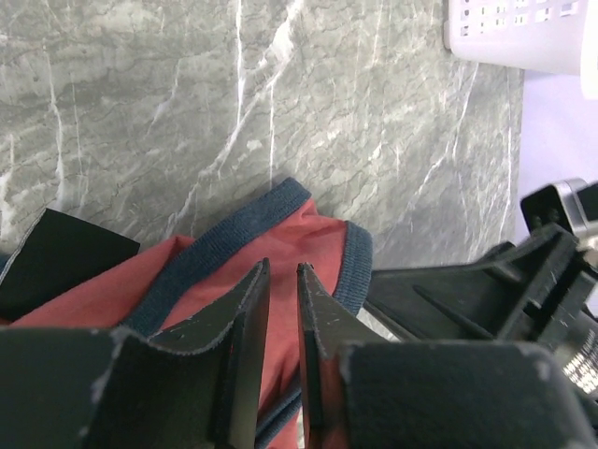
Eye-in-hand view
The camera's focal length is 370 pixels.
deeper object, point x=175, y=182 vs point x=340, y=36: point x=340, y=36
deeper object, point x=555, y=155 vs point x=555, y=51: point x=555, y=155
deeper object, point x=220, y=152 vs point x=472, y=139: point x=472, y=139
